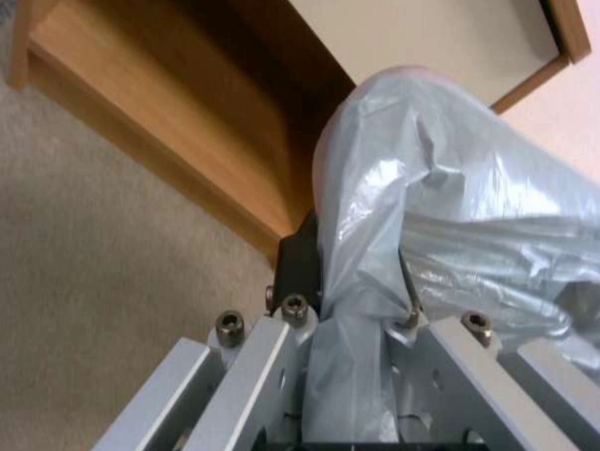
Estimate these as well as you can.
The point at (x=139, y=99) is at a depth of 0.391 m.
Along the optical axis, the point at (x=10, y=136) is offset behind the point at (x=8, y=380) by 0.056 m.
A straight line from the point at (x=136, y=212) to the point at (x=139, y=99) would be 0.105 m long.
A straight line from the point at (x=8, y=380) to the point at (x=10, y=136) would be 0.190 m long.
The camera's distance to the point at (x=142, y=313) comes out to 0.385 m.
